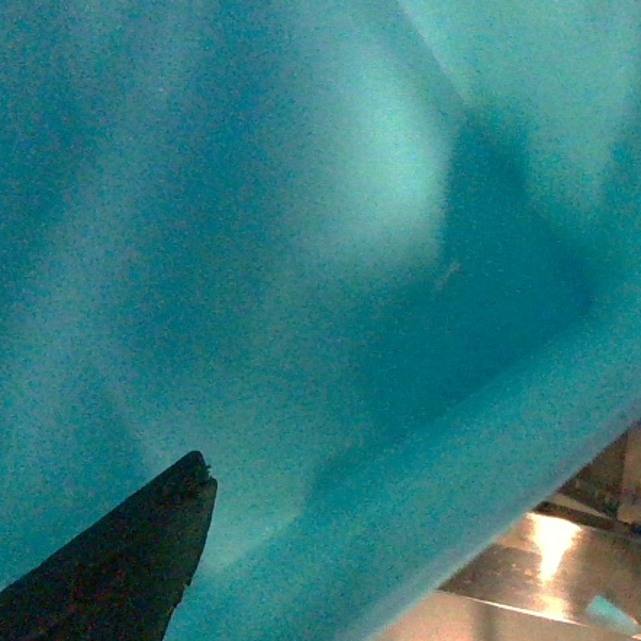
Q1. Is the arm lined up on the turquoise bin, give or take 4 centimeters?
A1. yep

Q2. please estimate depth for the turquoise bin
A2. Depth: 20.4 centimeters.

